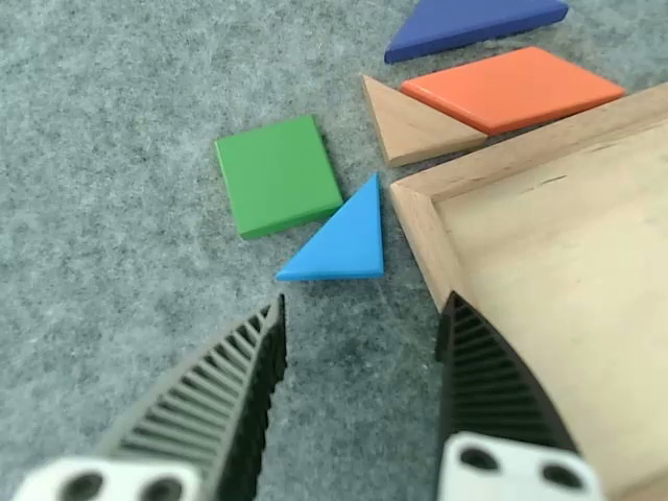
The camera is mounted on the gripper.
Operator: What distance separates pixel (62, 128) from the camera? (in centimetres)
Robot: Maybe 15.1 centimetres.
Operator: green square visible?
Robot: yes
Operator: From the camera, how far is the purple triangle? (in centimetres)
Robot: About 16.1 centimetres.
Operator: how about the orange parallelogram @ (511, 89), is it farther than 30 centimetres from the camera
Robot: no
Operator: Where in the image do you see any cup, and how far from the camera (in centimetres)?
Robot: I can't find the cup in this picture.
